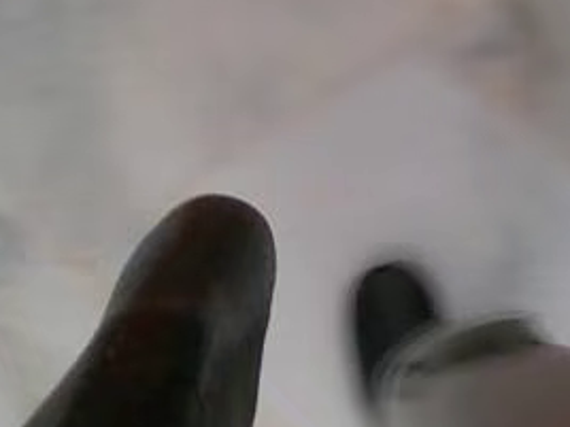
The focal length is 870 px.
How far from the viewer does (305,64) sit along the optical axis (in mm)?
636

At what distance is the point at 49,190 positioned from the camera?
661mm

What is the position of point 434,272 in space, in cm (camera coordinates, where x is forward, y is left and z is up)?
(62.0, -10.8, -4.3)

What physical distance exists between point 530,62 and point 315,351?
26.1cm

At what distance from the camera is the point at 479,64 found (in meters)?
0.619

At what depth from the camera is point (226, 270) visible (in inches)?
3.40

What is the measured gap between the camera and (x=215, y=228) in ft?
0.310

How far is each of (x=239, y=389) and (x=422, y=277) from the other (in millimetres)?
546

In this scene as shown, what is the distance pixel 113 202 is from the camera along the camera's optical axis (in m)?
0.654

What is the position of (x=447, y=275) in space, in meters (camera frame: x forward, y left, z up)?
(0.619, -0.117, -0.044)

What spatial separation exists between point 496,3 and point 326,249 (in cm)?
21.9

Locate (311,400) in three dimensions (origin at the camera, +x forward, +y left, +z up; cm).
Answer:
(63.1, -1.9, -13.5)

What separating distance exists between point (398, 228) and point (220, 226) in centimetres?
53.6

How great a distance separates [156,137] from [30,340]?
17.4 centimetres

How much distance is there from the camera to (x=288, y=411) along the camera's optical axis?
2.076 ft

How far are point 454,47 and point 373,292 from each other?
18.7cm

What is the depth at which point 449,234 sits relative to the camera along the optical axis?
0.619 meters

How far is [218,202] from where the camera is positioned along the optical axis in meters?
0.102
